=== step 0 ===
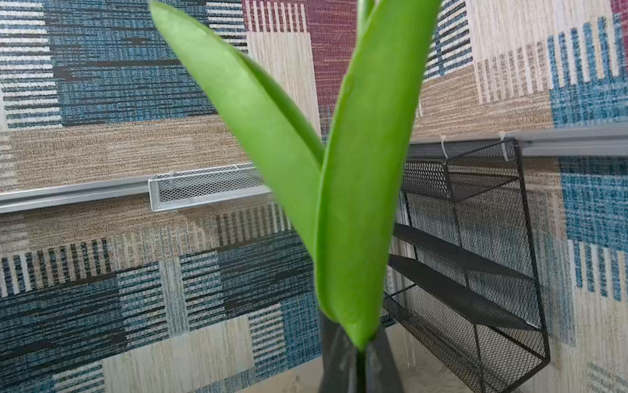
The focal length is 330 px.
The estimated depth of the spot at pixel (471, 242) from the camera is 58.4 cm.
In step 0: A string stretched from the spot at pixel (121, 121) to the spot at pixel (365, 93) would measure 69.1 cm.
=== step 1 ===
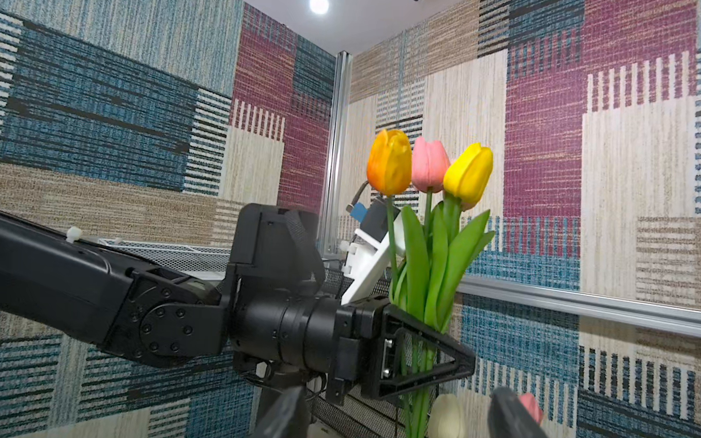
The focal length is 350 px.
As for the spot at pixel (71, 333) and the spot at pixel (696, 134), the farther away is the spot at pixel (696, 134).
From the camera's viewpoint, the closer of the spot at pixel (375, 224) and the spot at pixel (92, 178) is the spot at pixel (375, 224).
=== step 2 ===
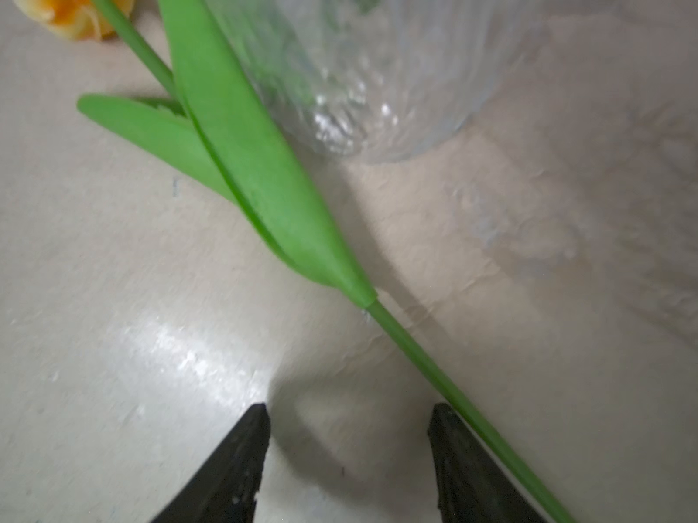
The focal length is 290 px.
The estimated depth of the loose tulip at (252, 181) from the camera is 8.3 cm.
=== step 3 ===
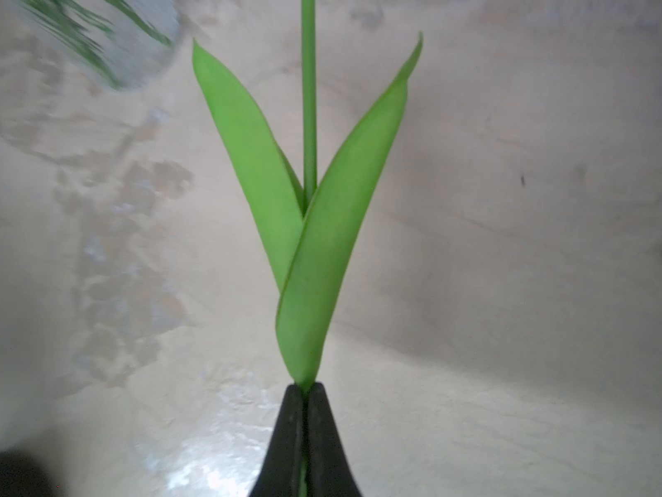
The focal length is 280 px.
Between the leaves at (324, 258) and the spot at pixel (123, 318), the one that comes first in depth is the leaves at (324, 258).
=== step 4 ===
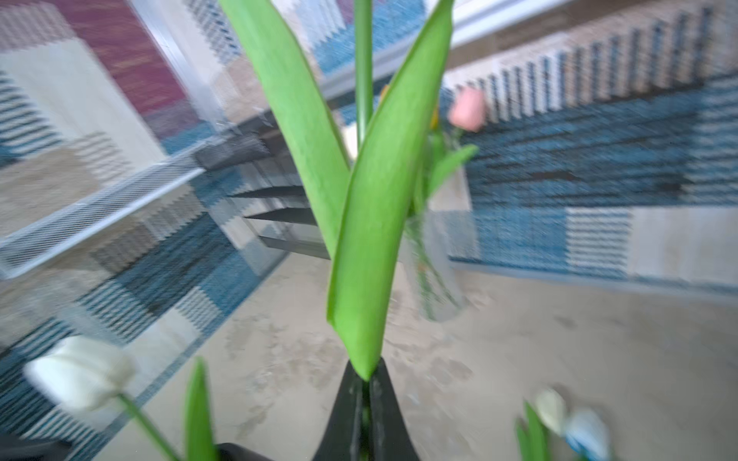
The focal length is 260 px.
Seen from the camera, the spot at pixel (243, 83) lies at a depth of 60.6 cm.
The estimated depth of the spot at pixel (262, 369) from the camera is 53.0 cm.
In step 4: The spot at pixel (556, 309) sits 39.2 cm from the camera.
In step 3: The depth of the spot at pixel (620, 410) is 13.5 cm.
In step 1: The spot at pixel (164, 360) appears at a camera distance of 27.7 cm.
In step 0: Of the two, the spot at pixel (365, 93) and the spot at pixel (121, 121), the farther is the spot at pixel (121, 121).
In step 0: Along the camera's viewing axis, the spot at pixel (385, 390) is 7.2 cm out.
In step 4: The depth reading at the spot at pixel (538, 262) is 47.0 cm.
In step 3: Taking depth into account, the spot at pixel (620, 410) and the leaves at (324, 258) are 15.0 cm apart.
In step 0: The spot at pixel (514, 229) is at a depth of 48.3 cm.
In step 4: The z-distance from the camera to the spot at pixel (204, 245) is 73.9 cm.
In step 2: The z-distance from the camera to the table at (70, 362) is 10.5 cm.
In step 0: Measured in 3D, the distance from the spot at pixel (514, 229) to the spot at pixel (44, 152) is 79.1 cm.
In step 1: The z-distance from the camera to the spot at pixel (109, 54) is 69.0 cm.
